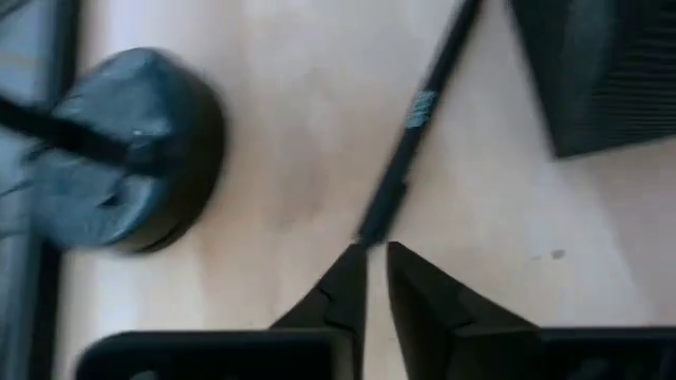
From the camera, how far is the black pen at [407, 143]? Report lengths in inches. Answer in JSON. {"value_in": 6.4}
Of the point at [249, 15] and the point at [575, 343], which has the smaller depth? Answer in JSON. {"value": "point at [575, 343]"}
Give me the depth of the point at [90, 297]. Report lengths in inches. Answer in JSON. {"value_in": 8.5}
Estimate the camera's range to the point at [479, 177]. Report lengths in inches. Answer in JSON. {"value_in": 5.7}
